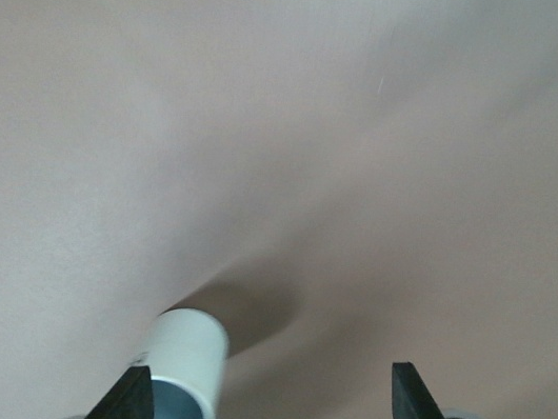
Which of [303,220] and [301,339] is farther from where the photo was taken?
[301,339]

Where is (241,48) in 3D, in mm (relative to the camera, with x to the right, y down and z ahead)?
(-28, -120, 309)

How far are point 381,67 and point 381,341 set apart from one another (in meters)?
0.250

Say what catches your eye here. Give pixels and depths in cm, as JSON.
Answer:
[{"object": "plain white cup", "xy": [185, 393], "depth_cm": 29.8}]

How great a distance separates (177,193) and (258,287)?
0.111 meters

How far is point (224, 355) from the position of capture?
39.5 centimetres

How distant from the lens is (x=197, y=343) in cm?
32.2

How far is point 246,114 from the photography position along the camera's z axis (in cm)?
32.5

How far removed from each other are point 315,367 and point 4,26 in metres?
0.385

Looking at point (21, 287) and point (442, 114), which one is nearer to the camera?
point (442, 114)

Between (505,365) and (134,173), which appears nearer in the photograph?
(134,173)

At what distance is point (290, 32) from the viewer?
0.303m

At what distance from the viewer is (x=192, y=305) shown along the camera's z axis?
1.242 ft

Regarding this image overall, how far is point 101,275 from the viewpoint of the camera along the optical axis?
14.61 inches

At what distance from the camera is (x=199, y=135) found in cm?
33.2

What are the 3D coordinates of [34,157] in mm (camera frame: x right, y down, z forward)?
(-198, -42, 340)

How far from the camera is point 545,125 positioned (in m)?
0.315

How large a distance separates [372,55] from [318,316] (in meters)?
0.232
